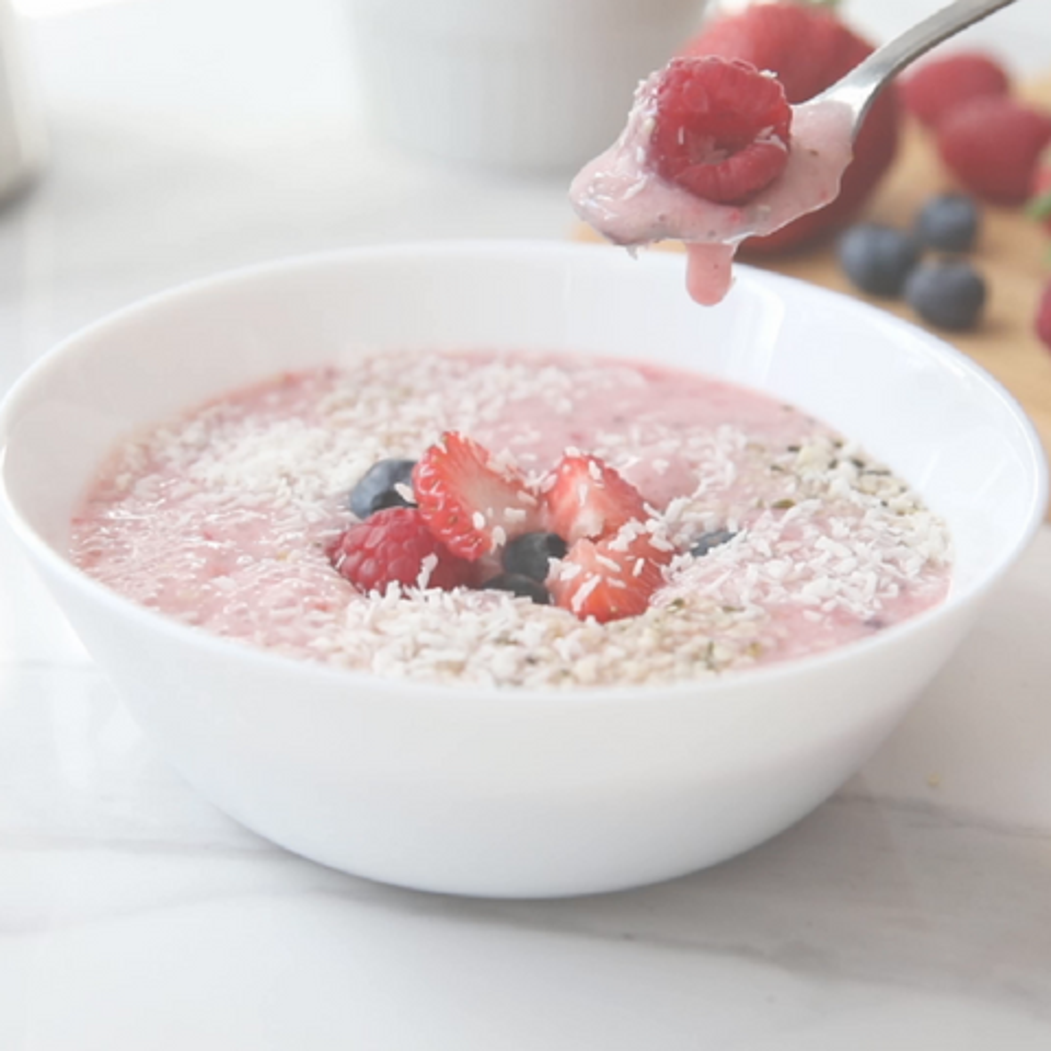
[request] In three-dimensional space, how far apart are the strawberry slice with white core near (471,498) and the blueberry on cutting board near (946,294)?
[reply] approximately 159 millimetres
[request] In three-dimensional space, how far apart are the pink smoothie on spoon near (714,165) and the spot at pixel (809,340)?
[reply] approximately 57 millimetres
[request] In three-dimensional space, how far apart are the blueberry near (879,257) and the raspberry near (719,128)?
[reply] approximately 152 millimetres
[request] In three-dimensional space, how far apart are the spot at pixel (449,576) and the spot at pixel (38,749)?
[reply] approximately 64 millimetres
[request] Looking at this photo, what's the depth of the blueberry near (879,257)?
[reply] approximately 490 millimetres
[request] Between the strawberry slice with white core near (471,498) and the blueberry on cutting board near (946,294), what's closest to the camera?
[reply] the strawberry slice with white core
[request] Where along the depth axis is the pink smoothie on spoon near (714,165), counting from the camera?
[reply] approximately 346 millimetres
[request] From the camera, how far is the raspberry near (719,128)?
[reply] approximately 345 millimetres
